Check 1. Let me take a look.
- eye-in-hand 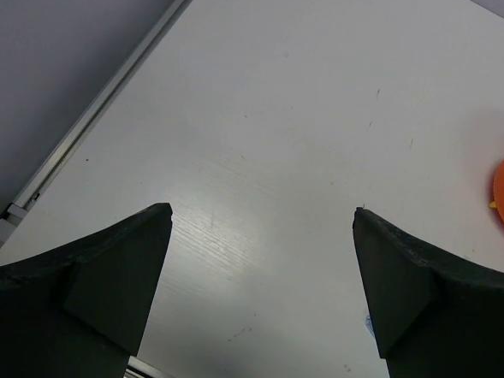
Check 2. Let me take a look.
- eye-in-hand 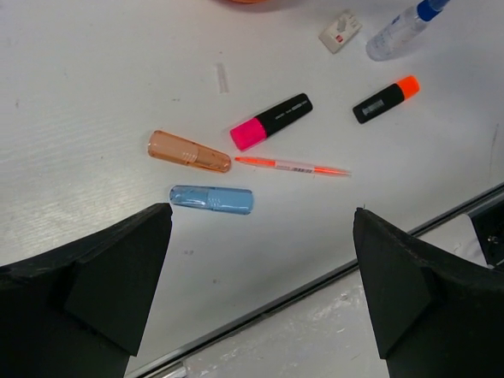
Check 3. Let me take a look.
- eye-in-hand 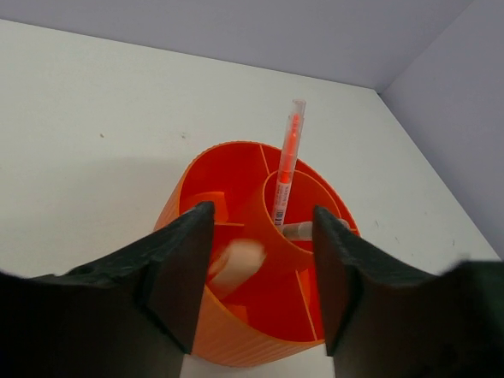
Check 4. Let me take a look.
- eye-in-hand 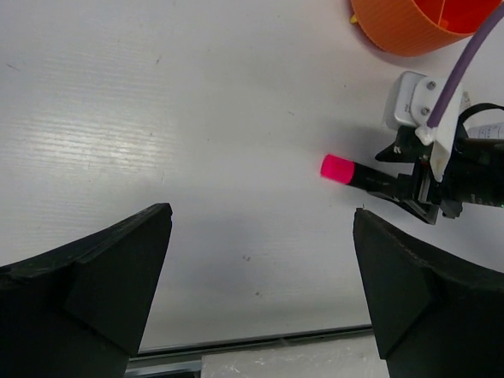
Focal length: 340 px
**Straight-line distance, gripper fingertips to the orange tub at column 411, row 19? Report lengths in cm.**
Approx. 27.9 cm.

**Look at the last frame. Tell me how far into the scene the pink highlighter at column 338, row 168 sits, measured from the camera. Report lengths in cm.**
Approx. 36.8 cm.

